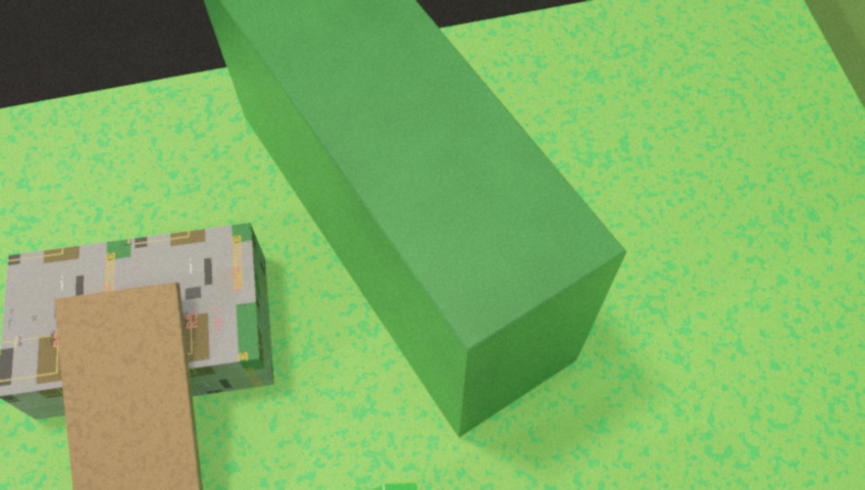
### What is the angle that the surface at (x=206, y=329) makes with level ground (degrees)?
0

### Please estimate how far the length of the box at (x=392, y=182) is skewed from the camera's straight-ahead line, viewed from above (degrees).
33

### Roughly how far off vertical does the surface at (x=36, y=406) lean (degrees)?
0

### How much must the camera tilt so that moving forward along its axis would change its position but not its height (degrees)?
63

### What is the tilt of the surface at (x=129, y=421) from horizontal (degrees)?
20

